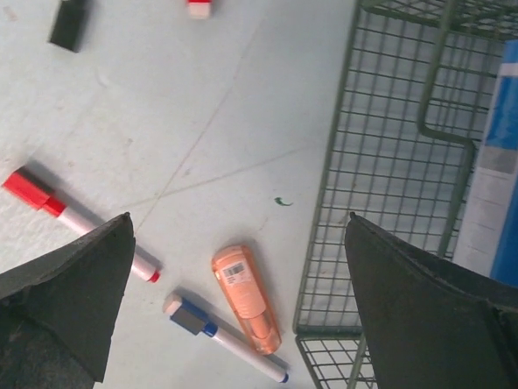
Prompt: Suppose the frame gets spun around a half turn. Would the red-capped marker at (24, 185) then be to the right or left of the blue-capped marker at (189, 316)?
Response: right

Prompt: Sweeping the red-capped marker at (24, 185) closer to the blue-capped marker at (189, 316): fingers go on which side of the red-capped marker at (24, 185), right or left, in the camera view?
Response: left

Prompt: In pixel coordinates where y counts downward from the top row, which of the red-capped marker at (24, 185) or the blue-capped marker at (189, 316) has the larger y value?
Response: the blue-capped marker

